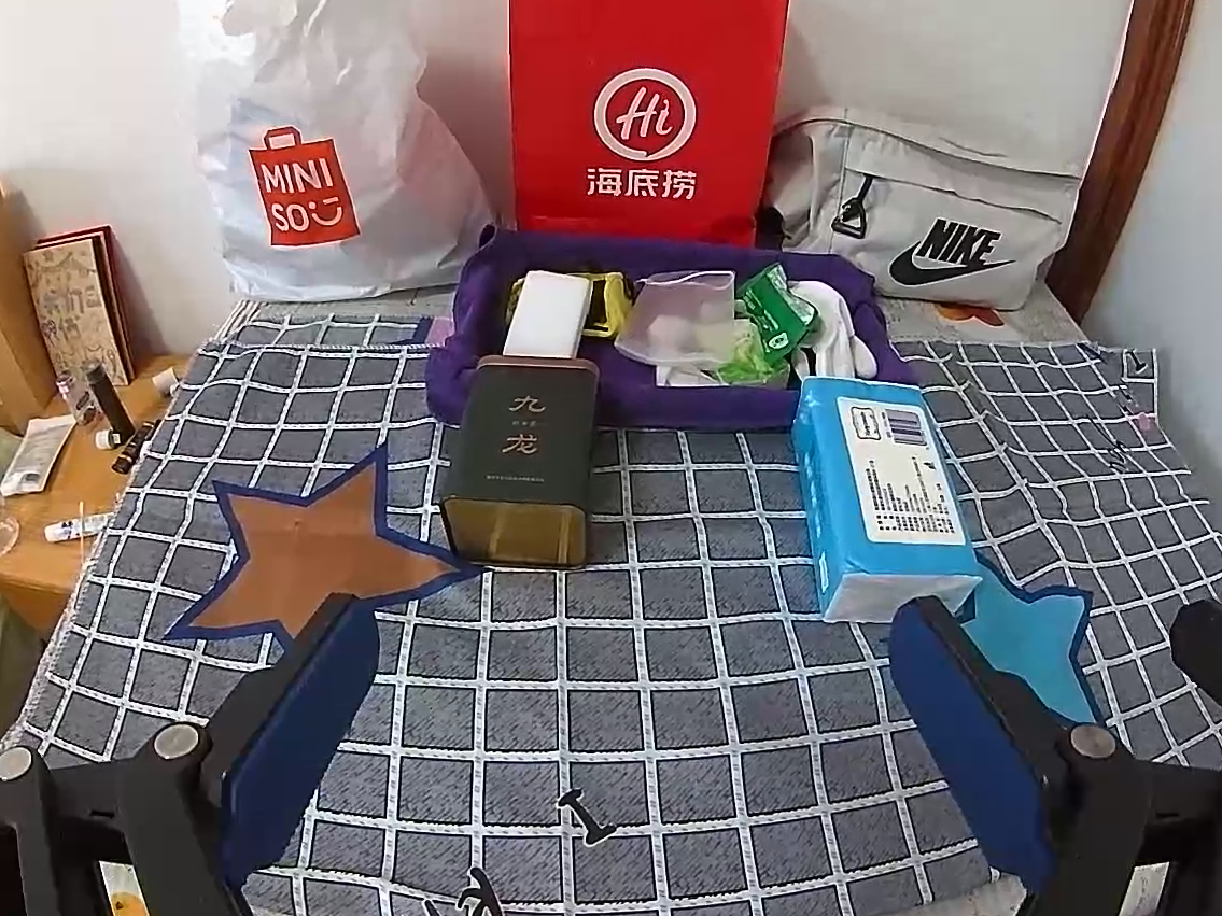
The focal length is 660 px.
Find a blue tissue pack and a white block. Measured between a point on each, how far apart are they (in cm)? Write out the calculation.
Blue tissue pack: pixel (883, 501), depth ~ 35.8 cm
White block: pixel (546, 312), depth ~ 48.1 cm
Offset across the image ~ 24.2 cm
Depth offset = 48.1 - 35.8 = 12.3 cm
Straight-line distance = sqrt(offset across the image**2 + depth offset**2) = sqrt(24.2**2 + 12.3**2) = 27.1 cm
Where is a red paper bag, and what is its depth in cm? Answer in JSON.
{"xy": [646, 102], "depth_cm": 50.6}
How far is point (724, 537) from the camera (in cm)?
40.2
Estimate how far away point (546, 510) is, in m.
0.340
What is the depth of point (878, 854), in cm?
26.1
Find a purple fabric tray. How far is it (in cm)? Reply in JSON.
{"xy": [452, 377], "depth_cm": 43.0}
